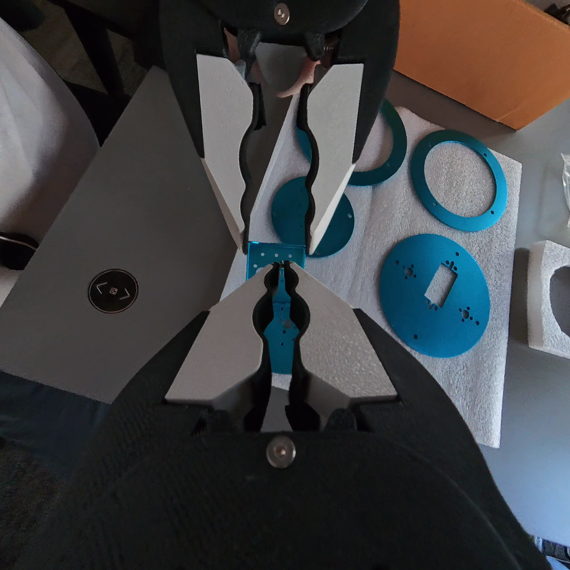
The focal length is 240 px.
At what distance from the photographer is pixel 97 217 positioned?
0.19m

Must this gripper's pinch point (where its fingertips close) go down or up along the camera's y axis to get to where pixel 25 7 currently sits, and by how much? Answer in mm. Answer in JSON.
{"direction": "up", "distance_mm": 499}

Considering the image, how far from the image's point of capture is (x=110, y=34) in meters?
0.97

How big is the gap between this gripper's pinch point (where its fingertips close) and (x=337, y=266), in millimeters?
83

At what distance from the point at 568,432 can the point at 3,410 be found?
60.3 cm

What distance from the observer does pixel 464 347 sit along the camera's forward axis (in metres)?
0.23

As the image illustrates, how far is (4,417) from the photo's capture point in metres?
0.27

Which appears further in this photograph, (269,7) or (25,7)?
(25,7)

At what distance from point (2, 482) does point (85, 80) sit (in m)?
1.40

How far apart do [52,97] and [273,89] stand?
24.2 centimetres

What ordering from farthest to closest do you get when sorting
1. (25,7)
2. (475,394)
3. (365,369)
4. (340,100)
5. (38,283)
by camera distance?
(25,7) > (475,394) > (38,283) > (340,100) > (365,369)

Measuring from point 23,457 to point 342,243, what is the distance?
3.677ft

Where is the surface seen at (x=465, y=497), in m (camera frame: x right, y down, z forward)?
(0.034, 0.040, 0.045)

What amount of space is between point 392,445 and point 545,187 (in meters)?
0.41

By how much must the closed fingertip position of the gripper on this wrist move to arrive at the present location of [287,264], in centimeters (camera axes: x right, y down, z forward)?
(0.3, 0.2, -2.3)

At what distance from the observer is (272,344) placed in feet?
0.64

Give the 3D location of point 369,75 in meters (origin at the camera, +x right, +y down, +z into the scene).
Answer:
(0.037, -0.093, 0.106)

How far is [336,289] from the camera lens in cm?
21.6

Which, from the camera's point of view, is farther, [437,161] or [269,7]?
[437,161]

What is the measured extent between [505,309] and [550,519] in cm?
19.1

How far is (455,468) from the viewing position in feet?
0.17

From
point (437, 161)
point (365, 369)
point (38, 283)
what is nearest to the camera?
point (365, 369)

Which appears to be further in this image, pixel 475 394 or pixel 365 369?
pixel 475 394

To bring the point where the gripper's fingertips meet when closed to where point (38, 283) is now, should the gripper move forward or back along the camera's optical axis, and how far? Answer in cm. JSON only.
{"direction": "forward", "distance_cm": 2.5}

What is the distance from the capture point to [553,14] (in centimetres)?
24.6

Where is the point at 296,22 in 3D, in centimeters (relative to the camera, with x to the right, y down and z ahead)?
(0.4, -10.3, 9.4)

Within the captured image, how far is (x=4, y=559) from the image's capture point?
0.67m
